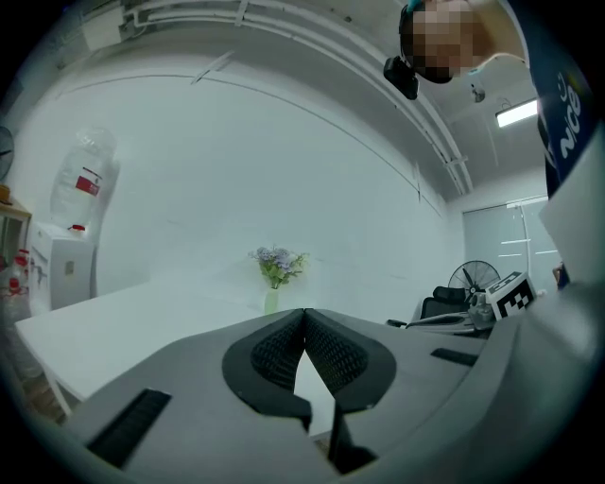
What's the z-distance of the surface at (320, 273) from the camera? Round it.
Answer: approx. 84 centimetres
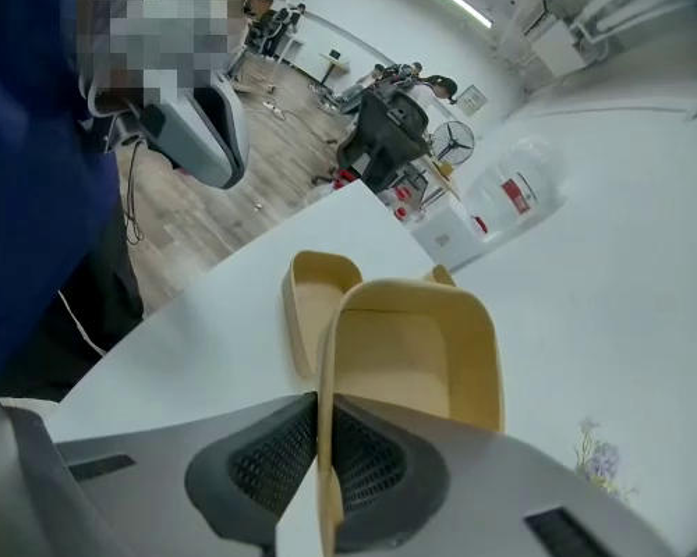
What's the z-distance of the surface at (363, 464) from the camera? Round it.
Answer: approx. 7 centimetres
